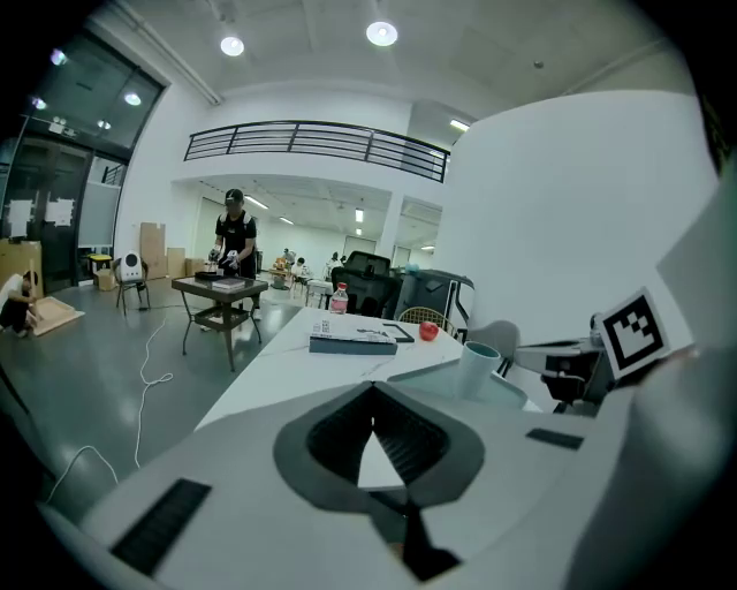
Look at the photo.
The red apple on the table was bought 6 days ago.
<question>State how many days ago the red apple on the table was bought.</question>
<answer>The red apple was bought 6 days ago.</answer>
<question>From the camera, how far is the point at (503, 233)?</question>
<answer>Relative to the camera, the point at (503, 233) sits at a depth of 137 centimeters.</answer>
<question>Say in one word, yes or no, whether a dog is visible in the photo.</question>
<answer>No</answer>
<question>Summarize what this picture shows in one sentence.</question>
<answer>A fisheye view from behind a gripper shows a white table with a cup, a red apple, a bottle and a box in a large white room where people are working in the background.</answer>
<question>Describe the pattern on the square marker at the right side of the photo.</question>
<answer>It has a black square border around a blocky black-and-white pattern.</answer>
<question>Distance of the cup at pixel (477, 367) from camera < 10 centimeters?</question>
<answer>No</answer>
